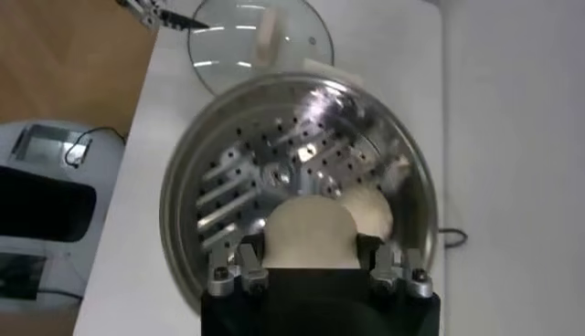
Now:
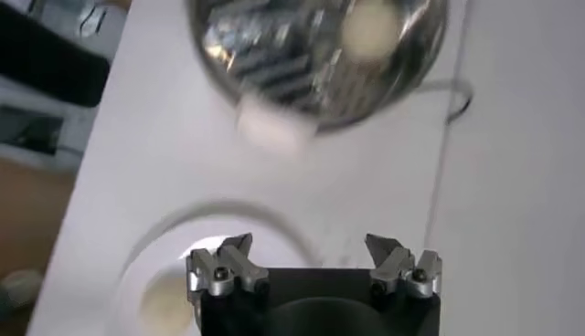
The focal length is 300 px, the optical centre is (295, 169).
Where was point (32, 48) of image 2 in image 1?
[14, 203]
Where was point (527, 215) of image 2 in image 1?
out of view
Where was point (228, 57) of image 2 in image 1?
hidden
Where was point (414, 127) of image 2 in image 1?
hidden
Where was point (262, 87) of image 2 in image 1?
hidden
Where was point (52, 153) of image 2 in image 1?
[32, 298]
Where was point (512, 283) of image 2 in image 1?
out of view
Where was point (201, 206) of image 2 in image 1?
out of view
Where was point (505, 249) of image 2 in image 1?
out of view
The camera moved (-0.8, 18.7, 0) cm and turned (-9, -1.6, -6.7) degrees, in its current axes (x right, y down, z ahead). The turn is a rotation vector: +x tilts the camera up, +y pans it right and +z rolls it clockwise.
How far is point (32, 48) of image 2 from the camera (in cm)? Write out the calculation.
Match in image 1: (14, 203)
Lens distortion: small
Corrected for the turn = (14, 203) rotated by (9, 1.6, 6.7) degrees = (29, 124)
Parallax in y = 124 - 48 = 76 px
Pixels from centre = 124 - 169 = -45 px
Depth = (focal length * move down - pixels from centre * move ahead) / parallax = (300 * 18.7 - (-45) * 0) / 76 = (5610 - 0) / 76 = 5610 / 76 = 73.8 cm
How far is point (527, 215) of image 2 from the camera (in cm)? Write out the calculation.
Match in image 1: out of view, so can't triangulate
Depth by eye: about 59.3 cm
